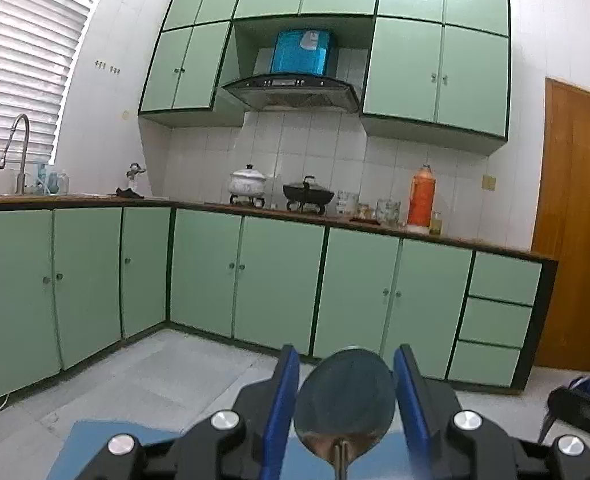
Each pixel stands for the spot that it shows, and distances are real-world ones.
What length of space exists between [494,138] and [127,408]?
83.16 inches

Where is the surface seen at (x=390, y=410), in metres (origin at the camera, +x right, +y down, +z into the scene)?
(0.029, 0.054, 0.099)

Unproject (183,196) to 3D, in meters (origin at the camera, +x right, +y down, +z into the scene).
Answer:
(-0.868, -0.343, 2.607)

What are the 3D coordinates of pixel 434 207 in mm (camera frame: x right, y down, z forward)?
(869, -217, 2074)

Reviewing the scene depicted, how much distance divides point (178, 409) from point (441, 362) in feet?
4.175

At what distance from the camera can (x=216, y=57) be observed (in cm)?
199.4

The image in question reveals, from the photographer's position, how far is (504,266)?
146.8 centimetres

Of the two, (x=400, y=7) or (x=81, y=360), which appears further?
(x=400, y=7)

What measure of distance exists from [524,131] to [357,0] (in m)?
1.345

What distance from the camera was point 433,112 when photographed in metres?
1.625

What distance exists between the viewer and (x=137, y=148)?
2.284 metres

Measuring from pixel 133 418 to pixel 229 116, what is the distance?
1857 millimetres

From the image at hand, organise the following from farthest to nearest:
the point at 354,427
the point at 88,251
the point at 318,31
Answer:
the point at 318,31
the point at 88,251
the point at 354,427

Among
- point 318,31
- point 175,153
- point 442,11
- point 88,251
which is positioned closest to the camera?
point 88,251

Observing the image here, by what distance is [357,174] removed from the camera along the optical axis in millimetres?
2211

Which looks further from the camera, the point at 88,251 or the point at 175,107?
the point at 175,107

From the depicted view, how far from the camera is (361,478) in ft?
1.217

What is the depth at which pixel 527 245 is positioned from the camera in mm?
1895

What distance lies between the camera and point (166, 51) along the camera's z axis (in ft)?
6.944

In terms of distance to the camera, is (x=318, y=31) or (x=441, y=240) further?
(x=318, y=31)

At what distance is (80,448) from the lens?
339 mm

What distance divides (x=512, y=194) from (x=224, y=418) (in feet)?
7.637

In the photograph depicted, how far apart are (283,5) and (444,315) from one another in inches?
80.04
